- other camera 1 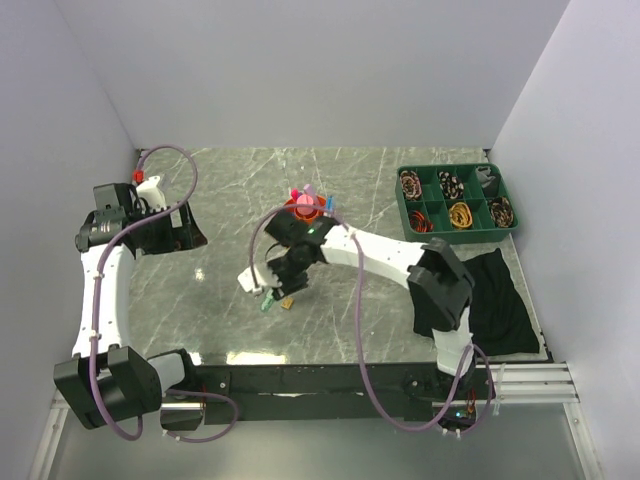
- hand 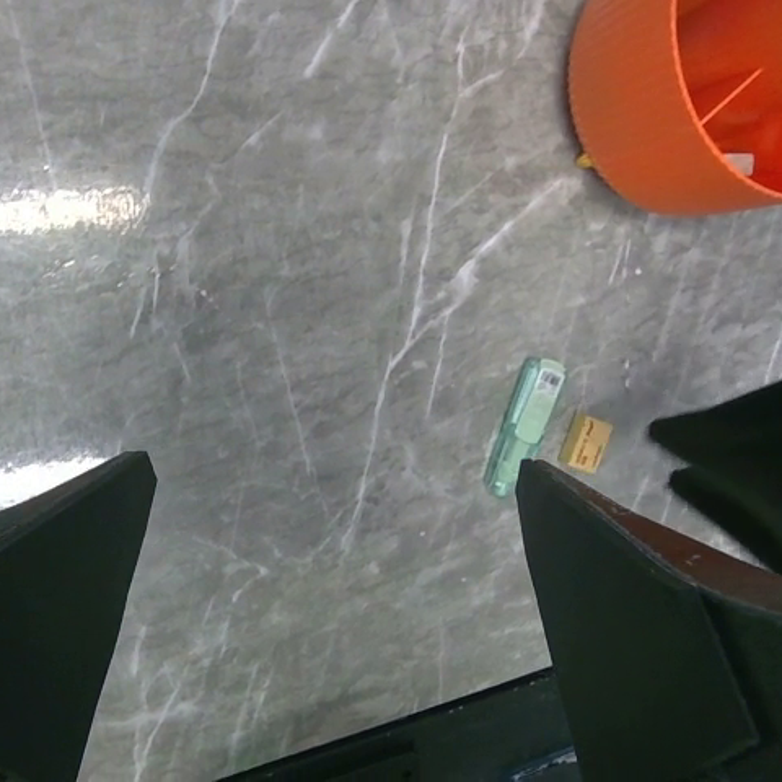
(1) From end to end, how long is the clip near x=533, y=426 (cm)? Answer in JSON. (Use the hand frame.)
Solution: {"value_cm": 8.6}
